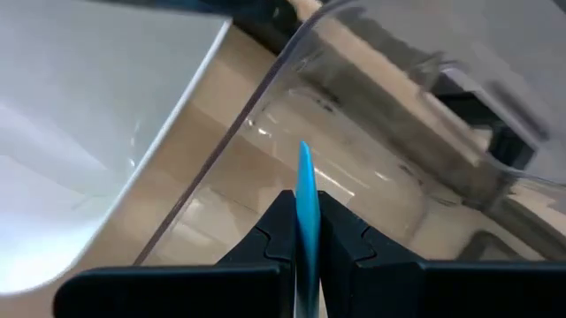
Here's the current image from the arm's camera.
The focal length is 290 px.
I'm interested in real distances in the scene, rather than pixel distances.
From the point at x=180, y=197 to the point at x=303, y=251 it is 11.5 centimetres.
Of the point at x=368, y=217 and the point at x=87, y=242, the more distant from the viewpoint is the point at x=368, y=217.
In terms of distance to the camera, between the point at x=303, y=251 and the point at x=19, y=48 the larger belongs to the point at x=19, y=48.
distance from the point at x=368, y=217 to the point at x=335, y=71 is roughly 10.2 centimetres
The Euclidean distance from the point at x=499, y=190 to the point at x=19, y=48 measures 29.3 centimetres.
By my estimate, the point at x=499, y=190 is 19.2 centimetres from the camera.
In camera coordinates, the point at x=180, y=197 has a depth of 17.4 centimetres.
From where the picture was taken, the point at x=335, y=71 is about 16.8 centimetres away.
